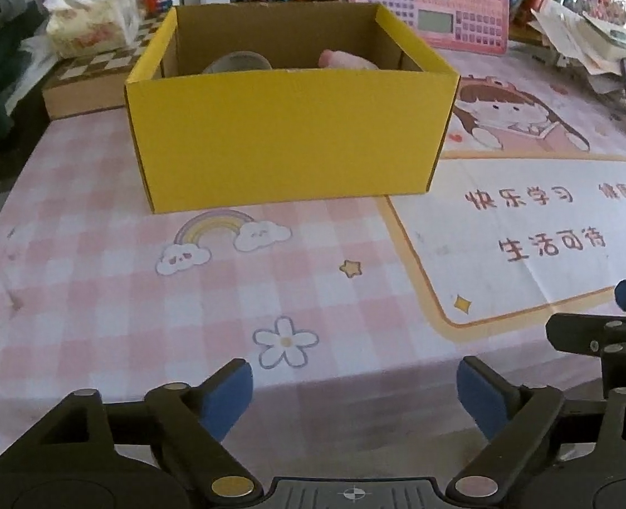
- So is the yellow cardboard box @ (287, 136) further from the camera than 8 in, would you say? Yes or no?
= Yes.
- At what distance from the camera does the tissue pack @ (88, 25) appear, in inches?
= 16.4
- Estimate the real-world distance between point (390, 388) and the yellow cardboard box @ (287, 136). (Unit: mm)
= 193
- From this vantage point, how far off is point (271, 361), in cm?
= 25.1
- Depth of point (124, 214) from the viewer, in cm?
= 33.3
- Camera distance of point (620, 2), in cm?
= 65.3
